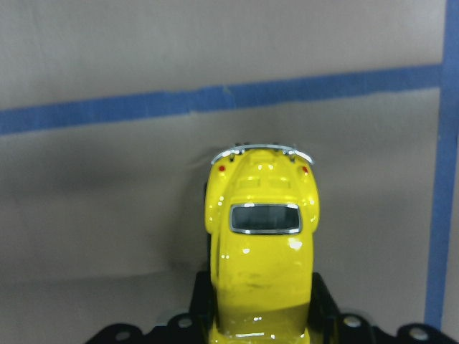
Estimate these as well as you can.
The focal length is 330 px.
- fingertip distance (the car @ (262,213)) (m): 0.056
